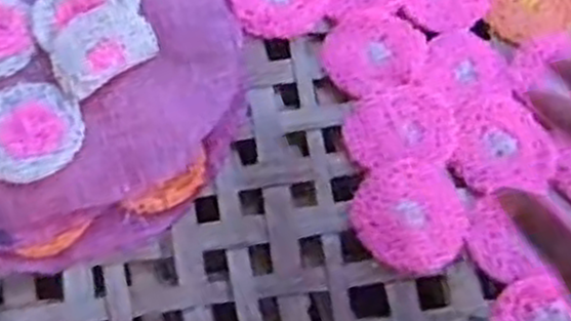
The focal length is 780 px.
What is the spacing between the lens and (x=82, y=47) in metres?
0.559

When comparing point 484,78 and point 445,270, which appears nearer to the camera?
point 445,270

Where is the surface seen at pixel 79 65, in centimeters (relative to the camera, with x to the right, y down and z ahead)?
(-14.9, -6.9, 55.5)

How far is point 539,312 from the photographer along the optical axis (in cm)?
53.4

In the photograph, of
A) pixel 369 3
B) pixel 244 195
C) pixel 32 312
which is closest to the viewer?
pixel 32 312

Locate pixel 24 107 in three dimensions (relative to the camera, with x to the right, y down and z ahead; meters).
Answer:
(-0.186, -0.038, 0.542)

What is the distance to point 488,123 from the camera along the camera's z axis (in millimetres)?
595

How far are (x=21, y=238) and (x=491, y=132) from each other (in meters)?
0.345

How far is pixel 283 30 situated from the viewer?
24.55 inches

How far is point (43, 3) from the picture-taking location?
58.0 cm

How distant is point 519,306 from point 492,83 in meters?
0.174

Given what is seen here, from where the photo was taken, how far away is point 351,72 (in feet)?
1.999

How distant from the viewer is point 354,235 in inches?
21.68

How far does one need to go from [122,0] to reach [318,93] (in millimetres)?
165

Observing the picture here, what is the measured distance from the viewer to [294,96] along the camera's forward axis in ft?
1.985

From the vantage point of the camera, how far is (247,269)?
53.7 centimetres

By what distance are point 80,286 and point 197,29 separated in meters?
0.214

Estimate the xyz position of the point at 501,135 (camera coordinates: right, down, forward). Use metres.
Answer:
(0.156, -0.018, 0.592)

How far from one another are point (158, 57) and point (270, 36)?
95mm

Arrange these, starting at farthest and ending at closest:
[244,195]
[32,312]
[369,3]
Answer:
[369,3], [244,195], [32,312]

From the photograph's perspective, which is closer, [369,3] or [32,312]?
[32,312]

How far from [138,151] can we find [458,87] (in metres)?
0.244

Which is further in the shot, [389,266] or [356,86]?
[356,86]
